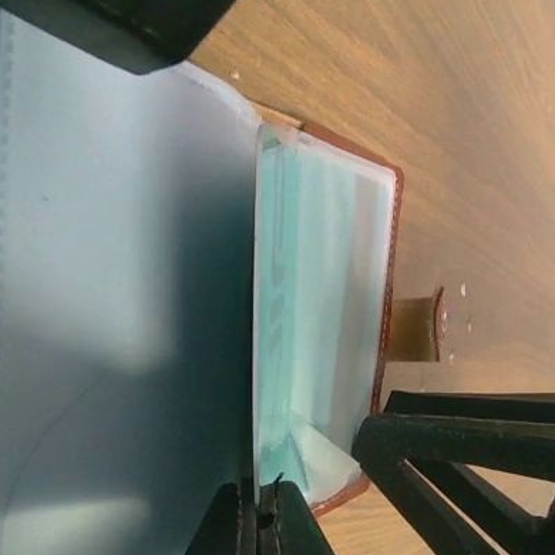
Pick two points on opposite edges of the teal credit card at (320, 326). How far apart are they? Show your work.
True size: about 9.7 cm
Edges: (313, 503), (328, 144)
Apparent size = sqrt((328 - 313)^2 + (503 - 144)^2) = 359 px
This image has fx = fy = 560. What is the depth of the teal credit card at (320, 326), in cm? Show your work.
Distance = focal length * true size / apparent size = 560 * 9.7 / 359 = 15.1 cm
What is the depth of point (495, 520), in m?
0.18
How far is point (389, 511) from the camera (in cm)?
20.7
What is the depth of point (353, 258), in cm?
15.5
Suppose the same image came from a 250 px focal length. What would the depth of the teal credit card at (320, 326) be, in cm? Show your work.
Distance = focal length * true size / apparent size = 250 * 9.7 / 359 = 6.8 cm
